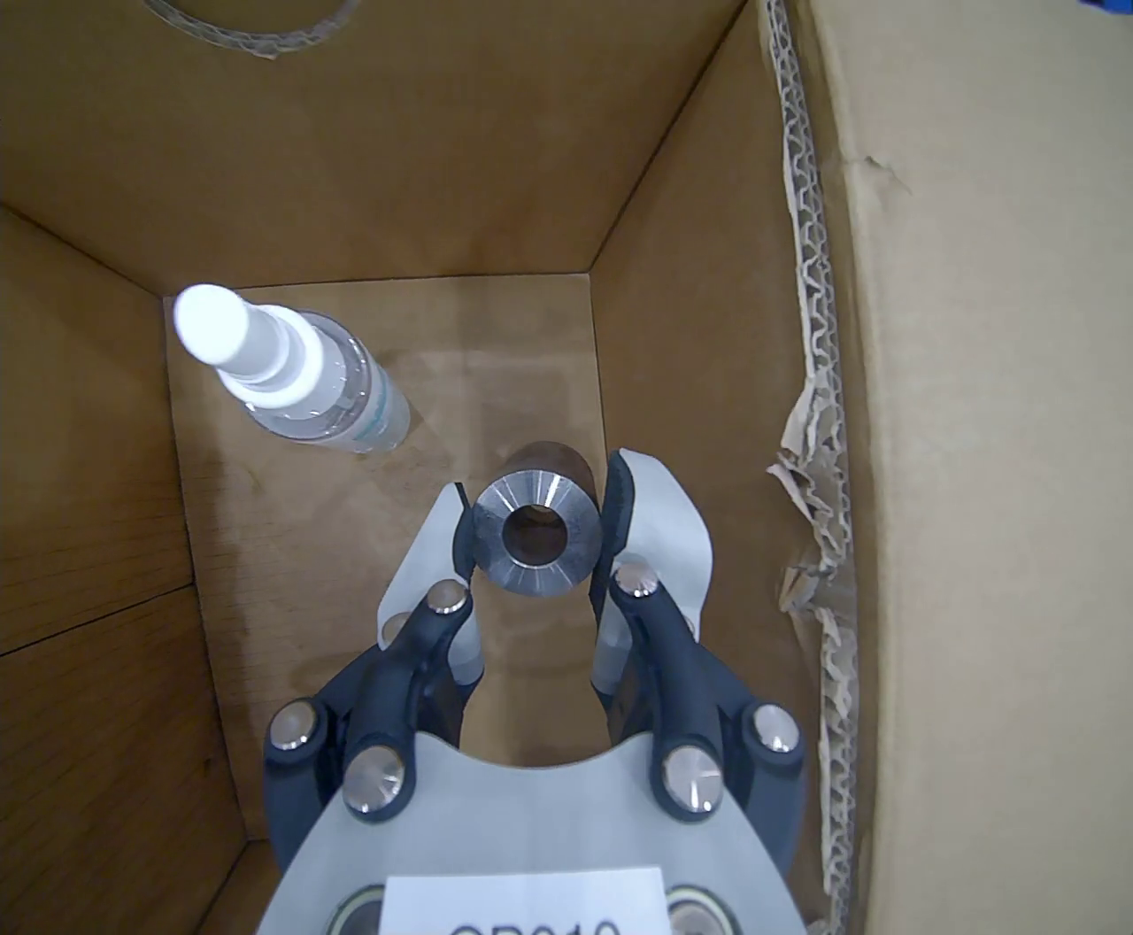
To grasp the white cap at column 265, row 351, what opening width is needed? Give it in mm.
~32 mm.
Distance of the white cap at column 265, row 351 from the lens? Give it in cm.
~9.2 cm.
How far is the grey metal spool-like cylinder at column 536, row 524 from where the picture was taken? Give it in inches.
~4.6 in.
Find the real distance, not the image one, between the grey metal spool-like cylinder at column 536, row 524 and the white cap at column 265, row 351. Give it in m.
~0.076 m.
